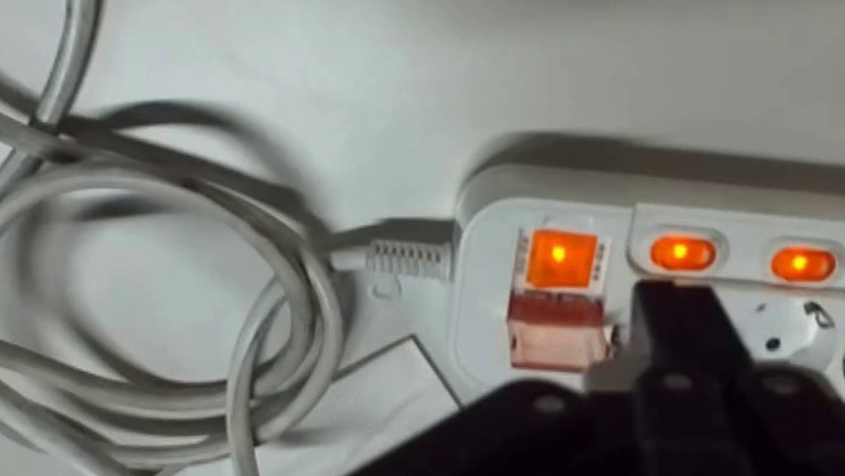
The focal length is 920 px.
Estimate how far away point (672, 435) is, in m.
0.11
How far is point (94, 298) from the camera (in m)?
0.34
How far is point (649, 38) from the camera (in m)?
0.32
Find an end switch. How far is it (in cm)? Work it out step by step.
Pixel: (563, 256)
Opposite edges: (527, 257), (596, 264)
Span in the image = √((596 − 527)² + (264 − 257)²) = 69 px
Real span ≈ 2.3 cm
Distance = focal length × real span / span in the image = 920 × 2.3 / 69 = 30.7 cm
